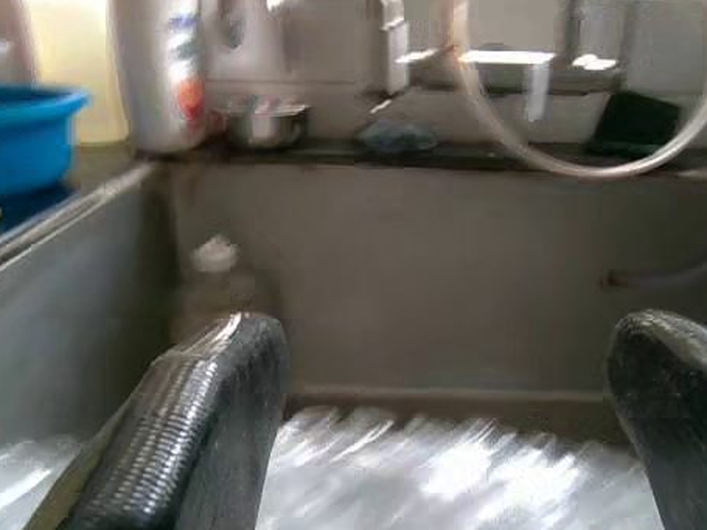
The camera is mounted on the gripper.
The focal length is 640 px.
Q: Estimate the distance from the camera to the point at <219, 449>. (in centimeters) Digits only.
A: 6.8
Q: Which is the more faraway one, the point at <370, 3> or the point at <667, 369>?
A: point at <370, 3>
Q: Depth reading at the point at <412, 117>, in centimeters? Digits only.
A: 54.4
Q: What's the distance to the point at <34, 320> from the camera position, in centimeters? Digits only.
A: 35.5
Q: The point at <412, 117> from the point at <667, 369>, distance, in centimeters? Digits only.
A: 48.6
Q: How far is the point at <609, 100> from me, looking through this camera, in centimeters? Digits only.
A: 53.3
